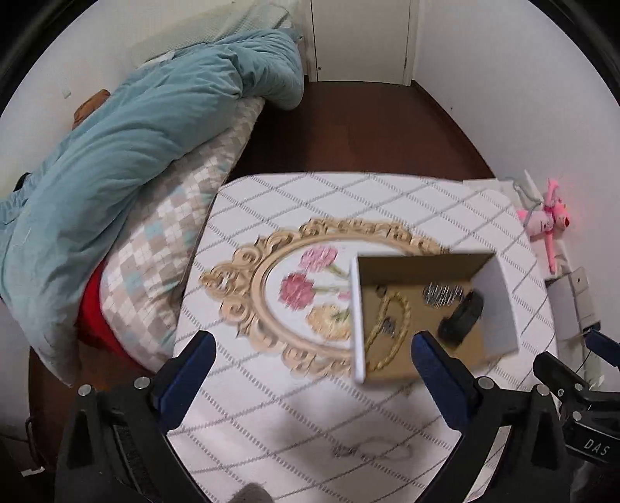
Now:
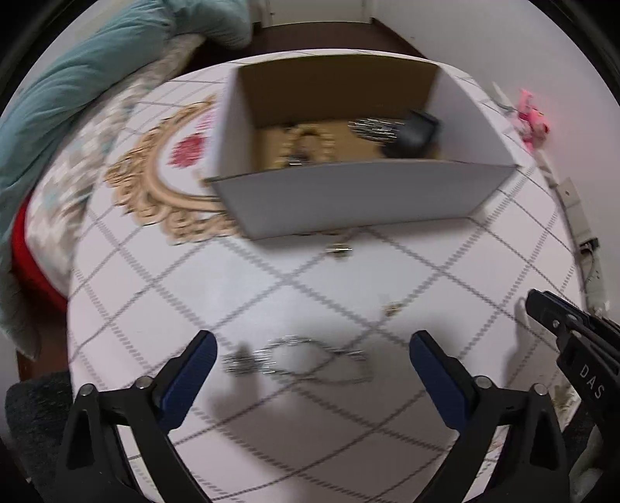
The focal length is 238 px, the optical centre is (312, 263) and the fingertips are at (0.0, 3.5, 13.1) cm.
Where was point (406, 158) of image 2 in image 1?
[456, 342]
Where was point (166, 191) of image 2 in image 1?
[279, 326]
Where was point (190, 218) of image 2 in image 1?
[305, 357]
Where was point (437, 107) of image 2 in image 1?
[483, 282]
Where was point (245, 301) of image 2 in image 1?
[348, 418]
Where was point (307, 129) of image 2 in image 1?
[392, 297]
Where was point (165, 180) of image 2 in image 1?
[275, 315]
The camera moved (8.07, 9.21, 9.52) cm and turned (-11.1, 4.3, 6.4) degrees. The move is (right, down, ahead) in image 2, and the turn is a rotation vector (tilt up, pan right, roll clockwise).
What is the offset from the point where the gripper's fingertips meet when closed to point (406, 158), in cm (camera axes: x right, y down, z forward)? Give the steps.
In image 1: (456, 342)
Lens distortion: too large to triangulate
Depth by eye ≈ 13.7 cm
Right of the camera ≈ 6.2 cm
Down from the camera ≈ -7.0 cm
Offset = (right, down, depth) − fingertips = (6.2, -7.0, 13.7) − (0.0, 3.5, 13.1) = (6.2, -10.5, 0.6) cm
If I closed now, would that point be between the fingertips? no
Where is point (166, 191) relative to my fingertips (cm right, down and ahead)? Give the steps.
In image 1: (279, 326)
Lens distortion: too large to triangulate
Depth by eye ≈ 17.8 cm
Right of the camera ≈ -13.1 cm
Down from the camera ≈ -6.5 cm
Offset = (right, down, depth) − fingertips = (-13.1, -6.5, 17.8) − (0.0, 3.5, 13.1) = (-13.1, -10.0, 4.7) cm
If I closed now, would that point be between the fingertips? no
